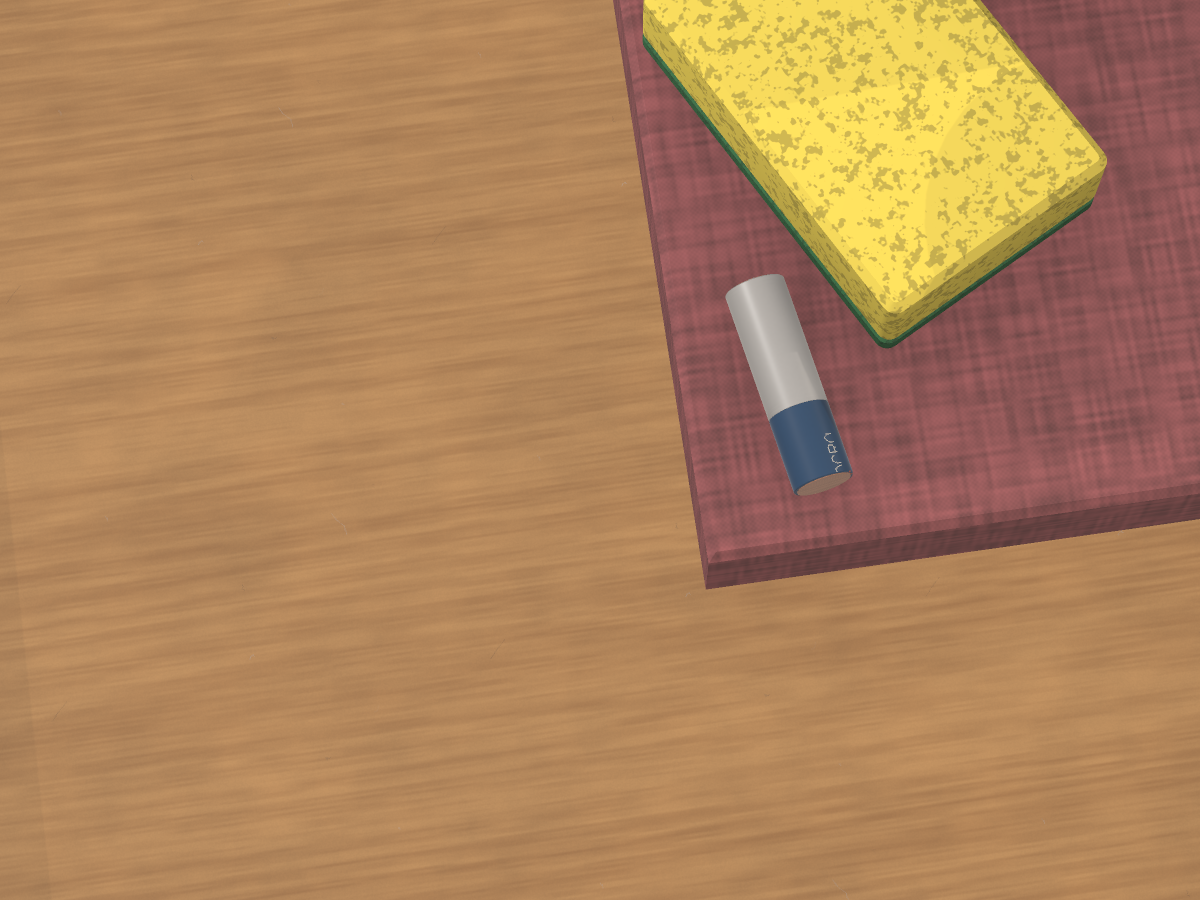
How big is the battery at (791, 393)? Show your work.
True span ~ 5.2 cm
Opposite edges: (751, 278), (825, 489)
Span in the image = sqrt((825 - 751)**2 + (489 - 278)**2) = 224 px
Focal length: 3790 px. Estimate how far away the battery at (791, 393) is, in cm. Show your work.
Depth = focal length * true span / span in the image = 3790 * 5.2 / 224 = 88.0 cm
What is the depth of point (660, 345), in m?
1.768
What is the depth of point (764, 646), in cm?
173.0
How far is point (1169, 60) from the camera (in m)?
0.898
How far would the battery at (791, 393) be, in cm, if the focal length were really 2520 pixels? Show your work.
Depth = focal length * true span / span in the image = 2520 * 5.2 / 224 = 58.5 cm
